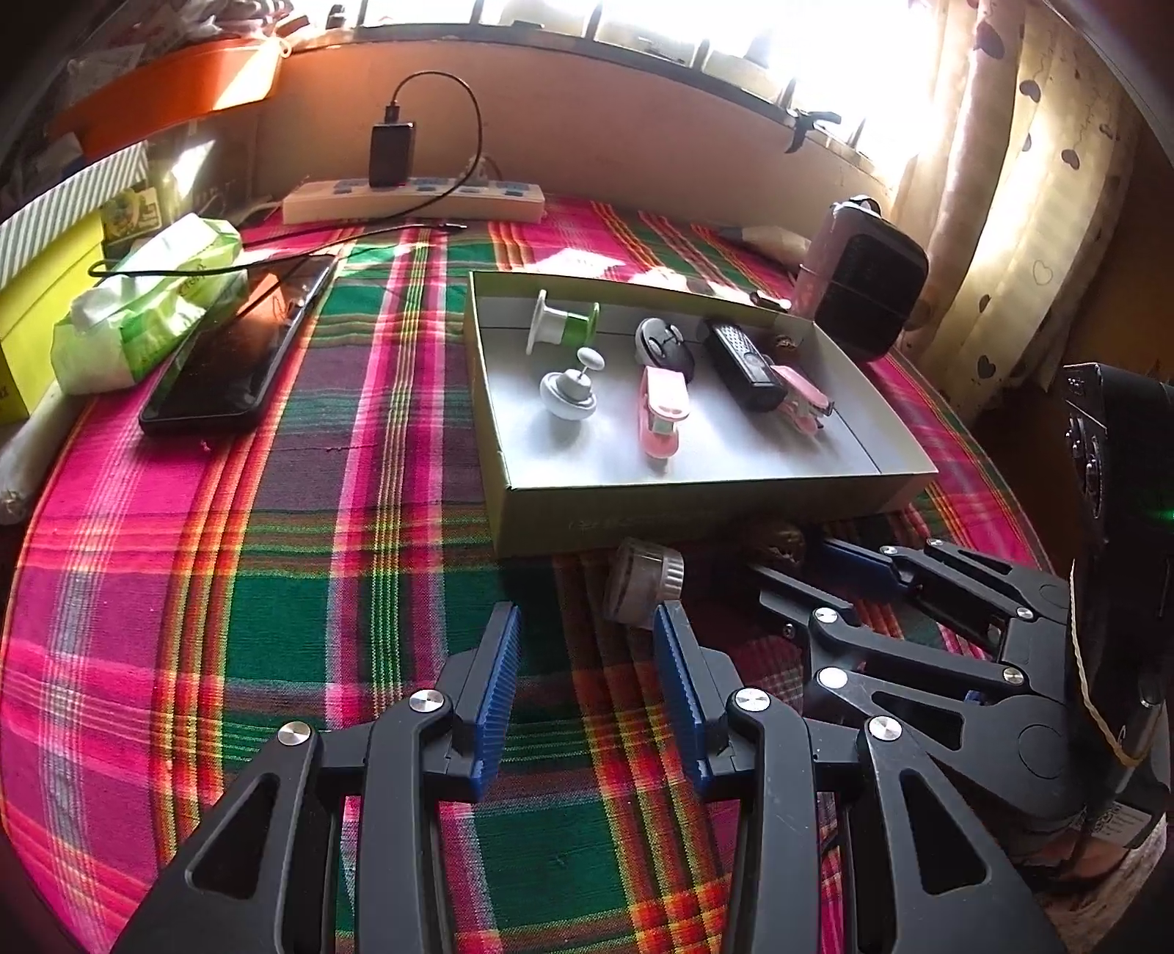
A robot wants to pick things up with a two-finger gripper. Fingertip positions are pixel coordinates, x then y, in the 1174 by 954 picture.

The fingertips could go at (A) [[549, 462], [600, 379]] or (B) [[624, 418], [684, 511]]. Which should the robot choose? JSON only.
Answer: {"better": "A", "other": "misses"}

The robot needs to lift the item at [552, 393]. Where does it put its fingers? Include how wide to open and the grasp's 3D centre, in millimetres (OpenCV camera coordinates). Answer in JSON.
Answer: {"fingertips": [[525, 368], [610, 457]], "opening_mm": 65, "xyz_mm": [-10, -40, 198]}

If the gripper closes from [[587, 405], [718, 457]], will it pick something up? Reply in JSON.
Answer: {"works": false, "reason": "blocked"}

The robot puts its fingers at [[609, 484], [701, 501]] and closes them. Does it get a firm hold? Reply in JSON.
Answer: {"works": false, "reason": "misses"}

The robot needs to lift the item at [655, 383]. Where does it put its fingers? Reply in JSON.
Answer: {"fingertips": [[610, 415], [692, 434]]}

